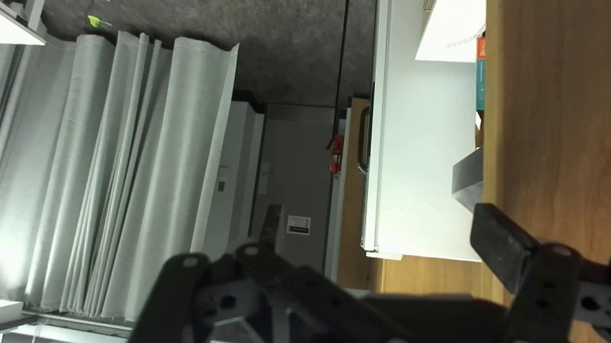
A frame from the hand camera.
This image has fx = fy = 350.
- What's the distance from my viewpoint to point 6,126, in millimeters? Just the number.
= 3436
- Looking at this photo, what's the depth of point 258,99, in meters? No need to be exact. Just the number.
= 4.87
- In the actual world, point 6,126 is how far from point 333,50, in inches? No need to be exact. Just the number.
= 129
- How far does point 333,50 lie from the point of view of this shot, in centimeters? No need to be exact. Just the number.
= 328
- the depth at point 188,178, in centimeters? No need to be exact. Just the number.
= 358
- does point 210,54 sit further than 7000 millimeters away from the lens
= No
